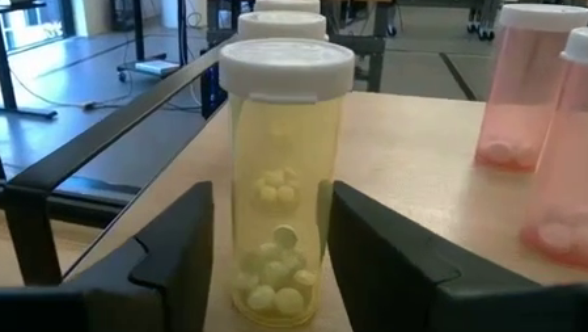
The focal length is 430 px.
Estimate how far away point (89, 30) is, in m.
4.886
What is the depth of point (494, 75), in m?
0.167
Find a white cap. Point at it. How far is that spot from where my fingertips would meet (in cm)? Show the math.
Where the fingertips would meet: at (276, 197), depth ≈ 10.9 cm
White cap: at (287, 72), depth ≈ 7.7 cm
Ahead = object depth - fingertip depth = 7.7 - 10.9 = -3.2 cm
Right of the fingertips ≈ -0.1 cm
Down from the fingertips ≈ -2.8 cm
Straight-line distance = √(ahead² + right² + down²) = √((-3.2)² + (-0.1)² + (-2.8)²) = 4.3 cm
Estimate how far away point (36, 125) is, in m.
2.775
